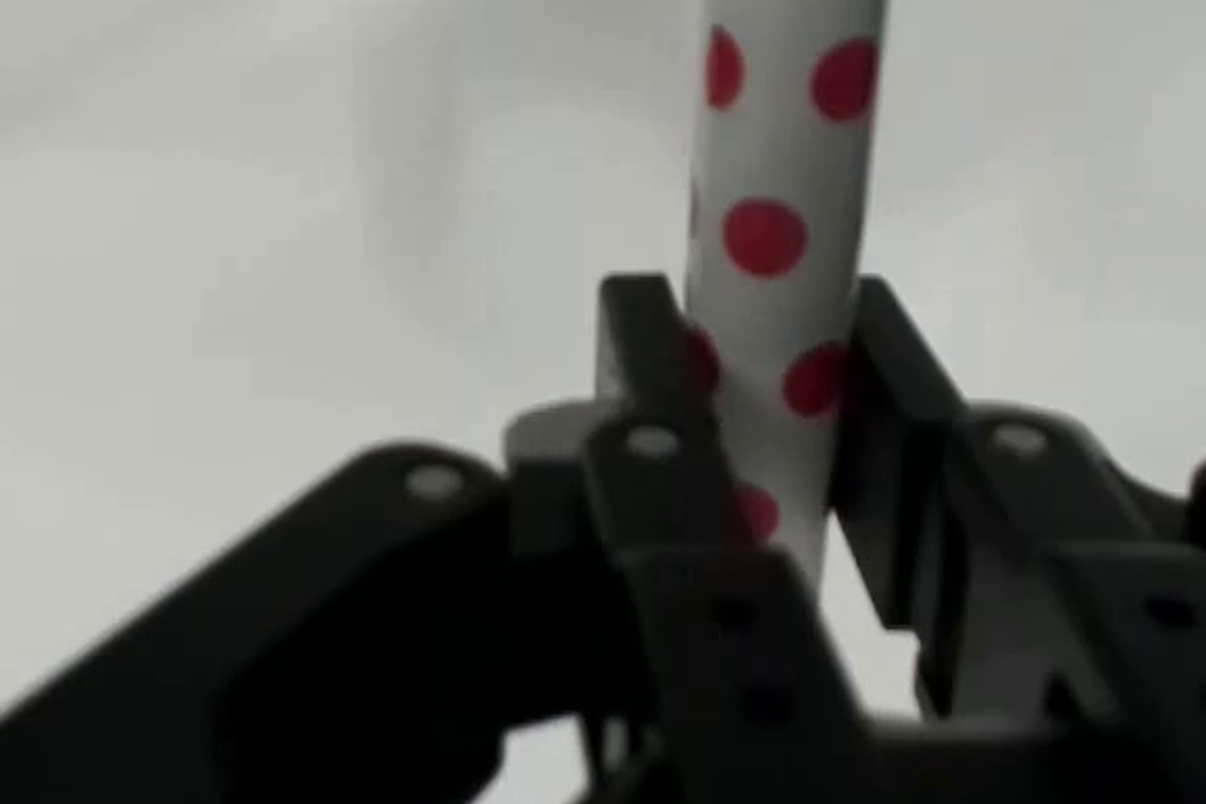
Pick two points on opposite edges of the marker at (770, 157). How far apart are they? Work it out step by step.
Physical size ≈ 1.7 cm
Endpoints: (689, 151), (870, 166)
Apparent size = √((870 - 689)² + (166 - 151)²) = 182 px
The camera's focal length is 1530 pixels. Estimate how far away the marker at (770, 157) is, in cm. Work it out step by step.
Distance = focal length · physical size / apparent size = 1530 · 1.7 / 182 = 14.3 cm
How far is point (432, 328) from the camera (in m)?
0.314
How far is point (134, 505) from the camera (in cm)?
33.8
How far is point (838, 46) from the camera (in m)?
0.136
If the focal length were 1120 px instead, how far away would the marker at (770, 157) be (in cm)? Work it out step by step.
Distance = focal length · physical size / apparent size = 1120 · 1.7 / 182 = 10.5 cm
